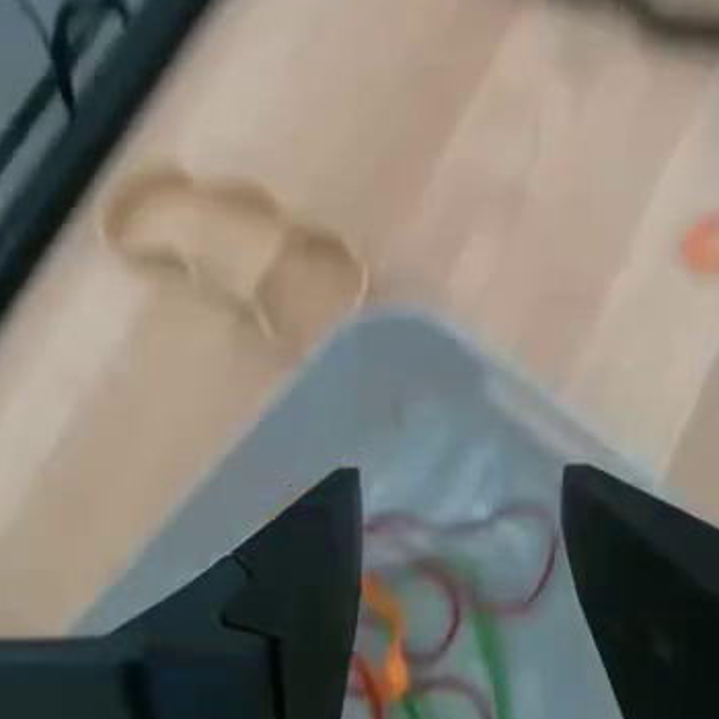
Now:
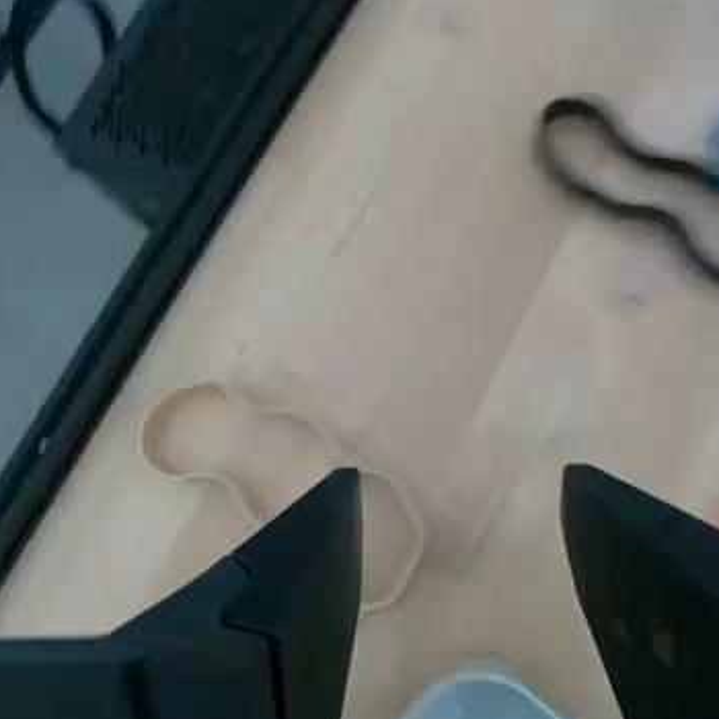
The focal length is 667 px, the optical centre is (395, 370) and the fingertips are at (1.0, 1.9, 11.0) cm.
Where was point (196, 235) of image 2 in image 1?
[174, 21]
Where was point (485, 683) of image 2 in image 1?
[396, 320]
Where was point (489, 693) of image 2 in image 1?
[401, 328]
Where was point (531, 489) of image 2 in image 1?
[482, 243]
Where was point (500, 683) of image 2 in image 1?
[411, 318]
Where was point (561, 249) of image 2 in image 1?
[513, 27]
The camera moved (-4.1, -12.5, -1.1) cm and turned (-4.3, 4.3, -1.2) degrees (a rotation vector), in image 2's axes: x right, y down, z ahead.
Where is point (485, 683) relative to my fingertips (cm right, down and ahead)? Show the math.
Match in image 1: (396, 320)
Lens distortion: small
Corrected for the turn = (396, 320) rotated by (4.3, -4.3, 1.2) degrees = (347, 269)
Shift in y = 269 - 683 = -414 px
Pixels from centre = 269 - 370 = -101 px
Depth = (focal length * move down - pixels from centre * move ahead) / shift = (667 * (-12.5) - (-101) * (-1.1)) / (-414) = (-8337.5 - 111.1) / (-414) = -8448.6 / (-414) = 20.4 cm
Right of the camera = (x - centre x) * depth / focal length = (485 - 395) * 20.4 / 667 = 2.8 cm
Down from the camera = (y - centre y) * depth / focal length = (683 - 370) * 20.4 / 667 = 9.6 cm
From the fingertips = (right, down, depth) - fingertips = (2.8, 9.6, 20.4) - (1.0, 1.9, 11.0) = (1.8, 7.7, 9.4) cm
Between the fingers? no
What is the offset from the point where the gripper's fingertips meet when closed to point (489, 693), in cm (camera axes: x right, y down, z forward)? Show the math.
Match in image 1: (401, 328)
Lens distortion: small
Corrected for the turn = (401, 328) rotated by (4.3, -4.3, 1.2) degrees = (352, 277)
Shift in y = 277 - 693 = -416 px
Pixels from centre = 277 - 370 = -93 px
Depth = (focal length * move down - pixels from centre * move ahead) / shift = (667 * (-12.5) - (-93) * (-1.1)) / (-416) = (-8337.5 - 102.3) / (-416) = -8439.8 / (-416) = 20.3 cm
Right of the camera = (x - centre x) * depth / focal length = (489 - 395) * 20.3 / 667 = 2.9 cm
Down from the camera = (y - centre y) * depth / focal length = (693 - 370) * 20.3 / 667 = 9.8 cm
From the fingertips = (right, down, depth) - fingertips = (2.9, 9.8, 20.3) - (1.0, 1.9, 11.0) = (1.9, 7.9, 9.3) cm
Between the fingers? no
